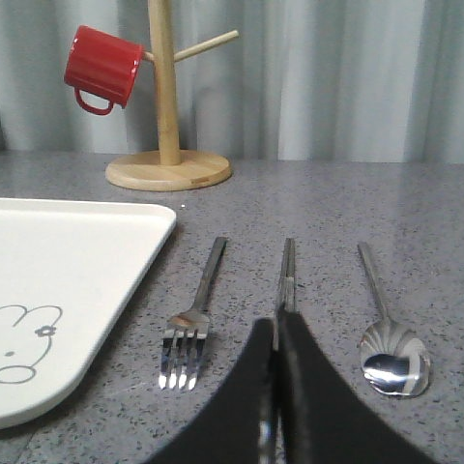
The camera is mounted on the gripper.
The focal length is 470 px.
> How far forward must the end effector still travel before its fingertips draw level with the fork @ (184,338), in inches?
4.8
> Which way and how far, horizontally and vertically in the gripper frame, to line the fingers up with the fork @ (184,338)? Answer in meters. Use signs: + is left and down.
(0.051, 0.081)
